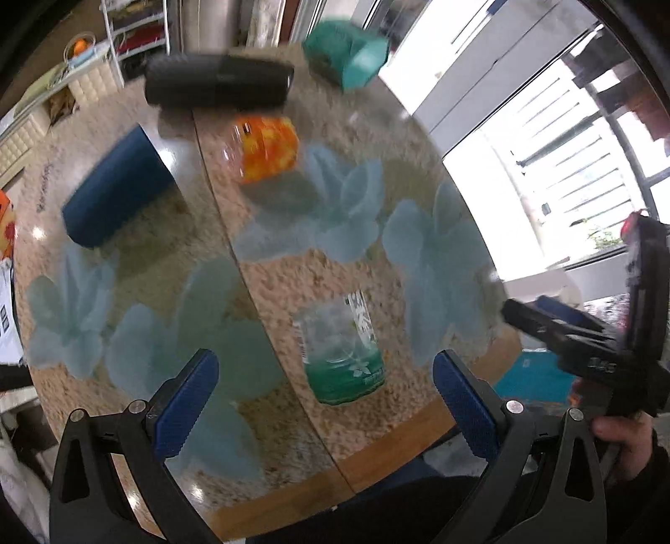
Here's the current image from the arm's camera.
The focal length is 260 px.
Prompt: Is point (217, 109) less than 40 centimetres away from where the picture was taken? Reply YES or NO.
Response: YES

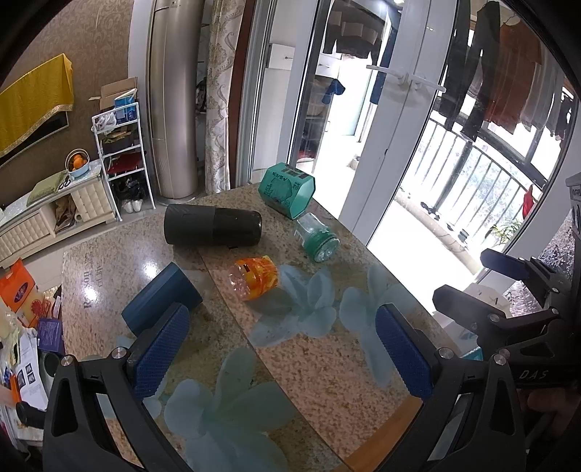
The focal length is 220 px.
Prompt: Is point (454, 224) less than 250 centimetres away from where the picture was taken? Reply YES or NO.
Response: YES

